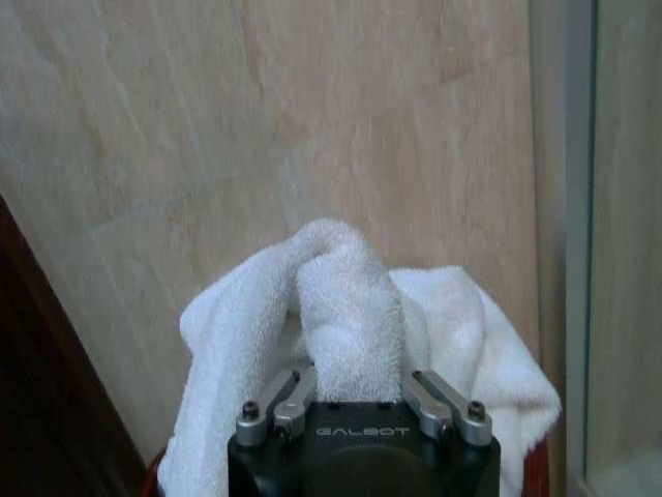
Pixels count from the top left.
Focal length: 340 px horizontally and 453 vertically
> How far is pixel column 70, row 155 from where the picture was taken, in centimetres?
28.7 cm
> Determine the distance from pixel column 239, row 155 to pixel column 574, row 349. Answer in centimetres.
37.0 cm
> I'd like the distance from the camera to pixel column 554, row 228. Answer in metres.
0.320 m
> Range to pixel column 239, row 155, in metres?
0.301 m
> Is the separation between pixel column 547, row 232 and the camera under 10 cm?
Nope
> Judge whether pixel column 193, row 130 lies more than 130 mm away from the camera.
Yep
